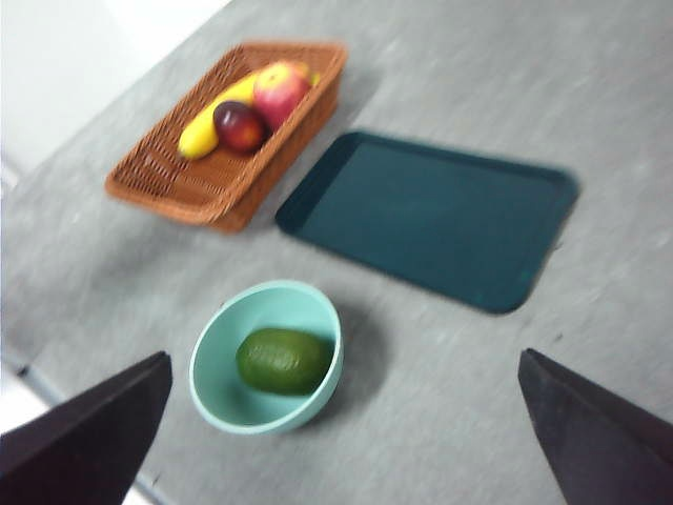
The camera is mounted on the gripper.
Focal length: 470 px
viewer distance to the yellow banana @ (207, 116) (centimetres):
58
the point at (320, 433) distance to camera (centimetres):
36
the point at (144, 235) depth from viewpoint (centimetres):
56
